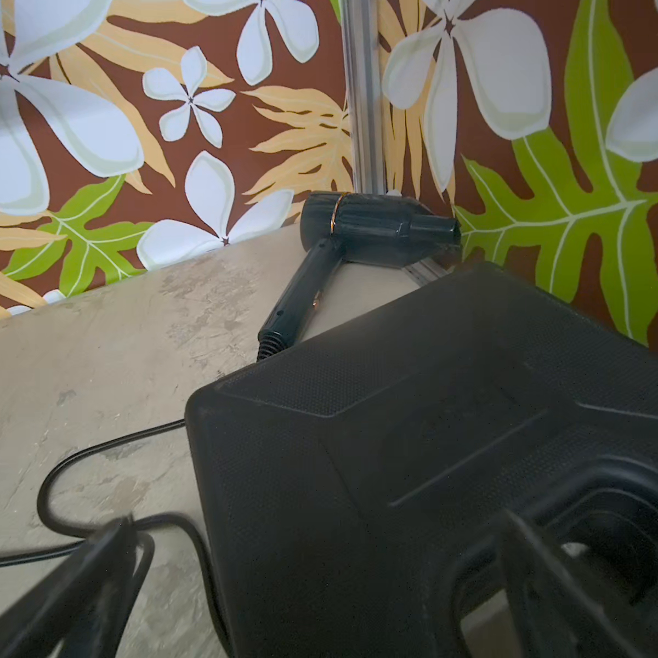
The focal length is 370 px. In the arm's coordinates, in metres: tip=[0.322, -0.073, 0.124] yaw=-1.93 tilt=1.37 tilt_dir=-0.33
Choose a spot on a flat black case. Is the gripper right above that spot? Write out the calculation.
Flat black case: pixel (472, 399)
Where the gripper would land: (341, 615)
Error right in the picture ≈ 0.069 m
Error up in the picture ≈ 0.080 m
Picture right, in the arm's axes = (cos(yaw), sin(yaw)) = (cos(-1.93), sin(-1.93)) = (-0.352, -0.936)
Picture up, in the arm's axes = (-sin(yaw), cos(yaw)) = (0.936, -0.352)
Move = error right × picture right + error up × picture up = 0.069 × (-0.352, -0.936) + 0.080 × (0.936, -0.352) = (0.051, -0.093) m
Goal = tip + move = (0.322, -0.073) + (0.051, -0.093) = (0.373, -0.166) m
Distance to move = √(0.051² + (-0.093)²) = 0.106 m
Lined up (within 0.02 m)? 0.106 ≥ 0.02, so no
